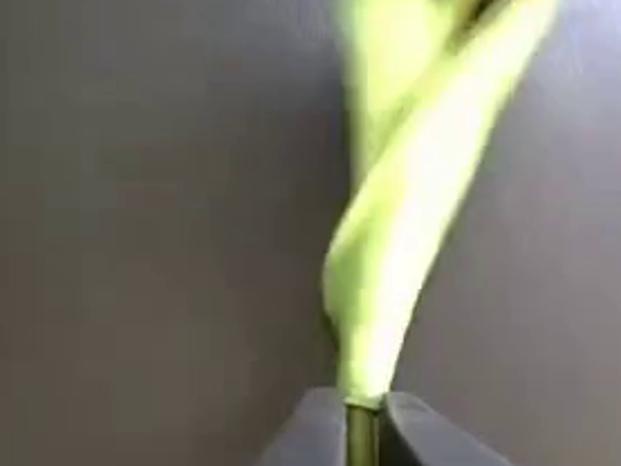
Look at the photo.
what is distance of the leaves @ (404, 209) to the camera
Use a full sentence.
=> The depth of the leaves @ (404, 209) is 4.5 inches.
Which is at less depth: the spot at pixel (209, 267) or the spot at pixel (294, 63)? Use a full sentence.
=> Between the spot at pixel (209, 267) and the spot at pixel (294, 63), the one that comes first in depth is the spot at pixel (209, 267).
Going by depth from the camera, is the spot at pixel (279, 460) the nearer one relative to the spot at pixel (34, 426)? Return a boolean.
=> true
How far back from the lens is the spot at pixel (202, 79)? Use a full sentence.
=> Looking through the camera, the spot at pixel (202, 79) is about 5.8 inches away.
